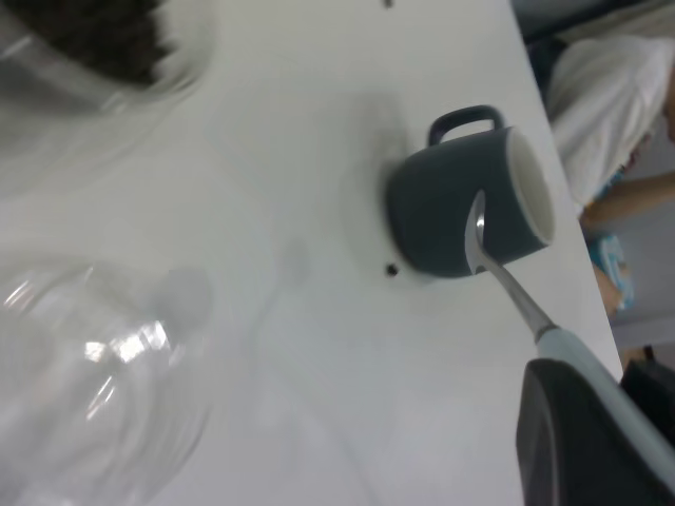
What is the distance between the camera and the point at [244, 362]? A rough figure will do. approximately 11 inches
Could you estimate how far the point at [164, 140] is from the camera? A rough figure will do. approximately 11 inches
Tell me which of the point at [437, 109] and the point at [87, 211] is more distant from the lens. the point at [437, 109]
In this image, is the point at [147, 330] over 5.4 inches away from the camera? yes
Need to know the nearer one: the point at [559, 178] or the point at [271, 175]. the point at [271, 175]
